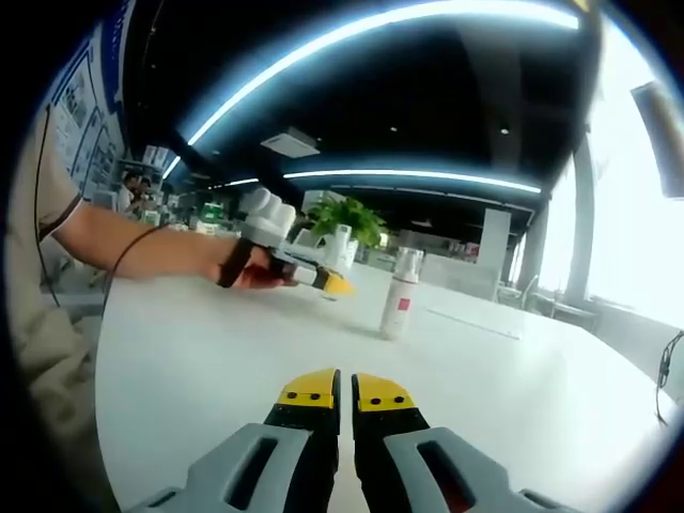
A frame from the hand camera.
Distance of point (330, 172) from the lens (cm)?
440.5cm

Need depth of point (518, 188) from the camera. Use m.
3.115m

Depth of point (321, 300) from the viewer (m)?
0.406m

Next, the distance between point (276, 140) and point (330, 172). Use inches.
52.8in

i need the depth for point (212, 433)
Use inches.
3.0in

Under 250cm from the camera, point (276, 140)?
no

